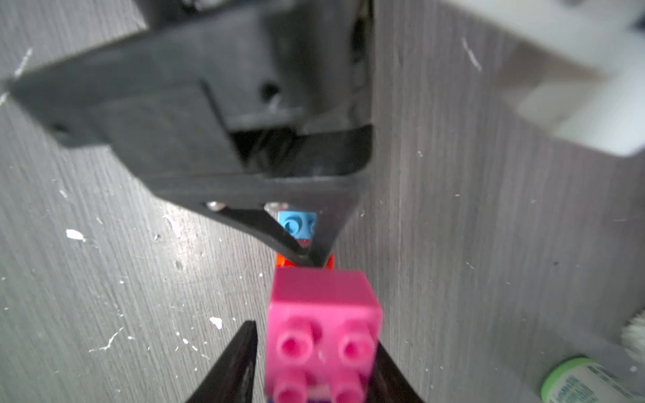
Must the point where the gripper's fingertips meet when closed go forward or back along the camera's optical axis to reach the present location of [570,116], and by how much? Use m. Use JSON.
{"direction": "back", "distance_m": 0.044}

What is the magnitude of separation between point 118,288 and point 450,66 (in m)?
0.26

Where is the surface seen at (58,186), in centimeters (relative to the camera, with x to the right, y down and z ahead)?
(-15.2, -0.9, 13.4)

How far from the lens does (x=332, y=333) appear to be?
0.06 meters

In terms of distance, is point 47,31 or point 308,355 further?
point 47,31

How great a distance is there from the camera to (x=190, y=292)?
0.522 feet

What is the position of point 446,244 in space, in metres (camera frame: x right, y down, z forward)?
(0.100, 0.030, 0.169)

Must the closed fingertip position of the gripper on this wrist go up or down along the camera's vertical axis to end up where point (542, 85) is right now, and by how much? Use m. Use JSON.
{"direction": "up", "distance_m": 0.075}

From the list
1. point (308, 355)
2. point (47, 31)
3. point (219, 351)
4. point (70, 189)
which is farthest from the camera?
point (219, 351)

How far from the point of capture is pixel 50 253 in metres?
0.14

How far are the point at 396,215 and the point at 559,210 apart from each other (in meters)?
0.13

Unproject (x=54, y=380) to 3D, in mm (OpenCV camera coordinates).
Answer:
(-192, 123, 167)

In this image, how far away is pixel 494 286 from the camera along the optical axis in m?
0.18

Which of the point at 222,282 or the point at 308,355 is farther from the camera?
the point at 222,282

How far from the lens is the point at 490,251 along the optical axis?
0.573 feet

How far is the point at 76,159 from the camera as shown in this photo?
0.432 feet

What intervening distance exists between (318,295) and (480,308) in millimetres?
193

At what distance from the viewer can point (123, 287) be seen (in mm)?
154

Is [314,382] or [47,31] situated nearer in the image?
[314,382]

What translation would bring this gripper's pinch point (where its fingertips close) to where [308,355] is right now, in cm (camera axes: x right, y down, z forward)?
(-0.2, -1.2, -3.4)

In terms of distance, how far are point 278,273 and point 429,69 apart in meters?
0.14

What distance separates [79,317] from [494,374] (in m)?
0.34

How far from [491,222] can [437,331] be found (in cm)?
9.3

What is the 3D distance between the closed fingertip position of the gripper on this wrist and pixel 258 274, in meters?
0.08

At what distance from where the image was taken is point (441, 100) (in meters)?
0.14

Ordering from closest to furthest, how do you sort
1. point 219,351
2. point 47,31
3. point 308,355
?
1. point 308,355
2. point 47,31
3. point 219,351

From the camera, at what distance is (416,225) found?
0.534 ft
